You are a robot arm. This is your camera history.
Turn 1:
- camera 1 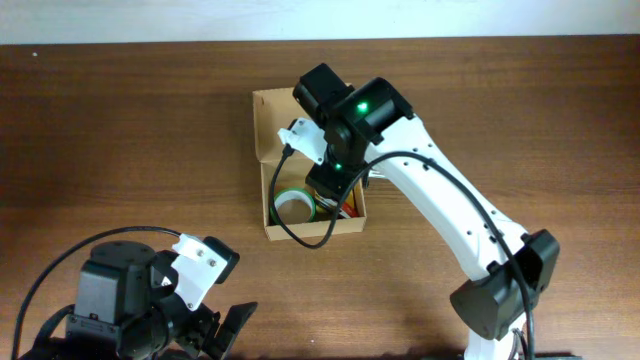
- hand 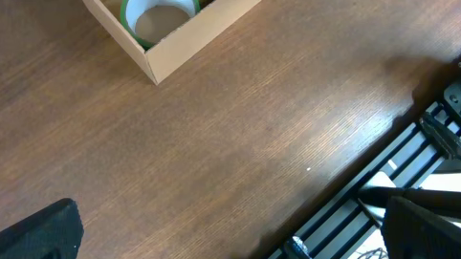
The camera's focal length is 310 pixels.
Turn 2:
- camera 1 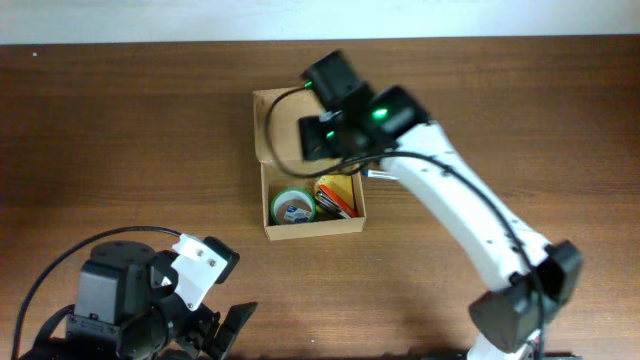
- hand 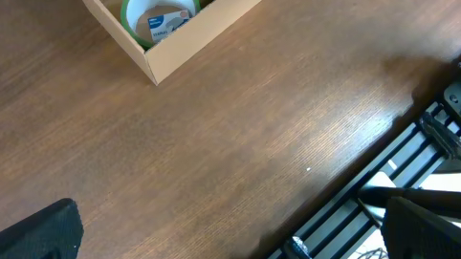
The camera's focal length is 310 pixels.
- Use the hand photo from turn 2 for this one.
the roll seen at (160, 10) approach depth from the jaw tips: 33.4 cm.
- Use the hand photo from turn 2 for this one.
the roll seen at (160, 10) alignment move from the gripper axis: Left by 9.6 cm, up by 0.6 cm.
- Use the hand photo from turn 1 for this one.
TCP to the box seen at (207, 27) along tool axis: 27.8 cm.
